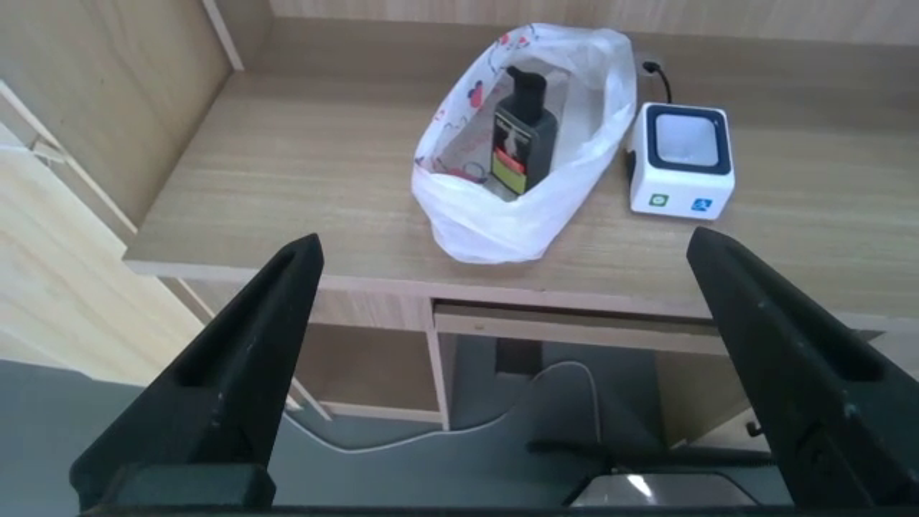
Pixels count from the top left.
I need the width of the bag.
Looks like 17.1 cm.
